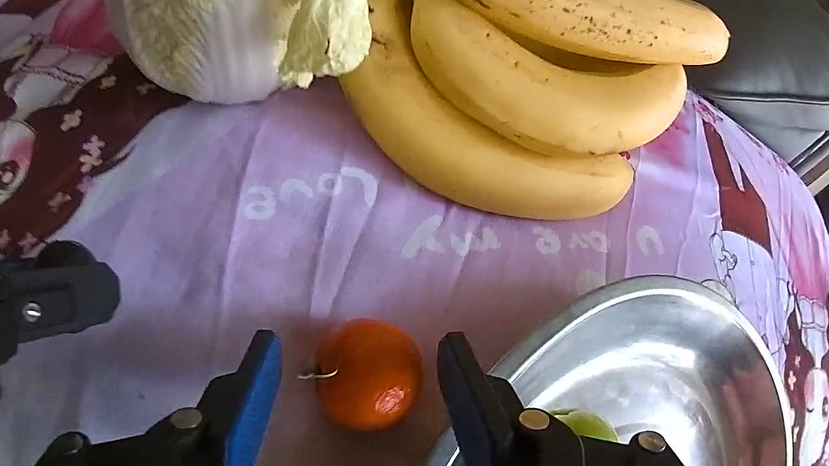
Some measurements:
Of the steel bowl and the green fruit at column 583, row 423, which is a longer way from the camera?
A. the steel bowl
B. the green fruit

A.

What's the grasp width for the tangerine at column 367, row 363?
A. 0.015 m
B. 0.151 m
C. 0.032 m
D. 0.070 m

C.

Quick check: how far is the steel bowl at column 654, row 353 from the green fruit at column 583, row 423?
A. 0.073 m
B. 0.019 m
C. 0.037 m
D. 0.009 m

A.

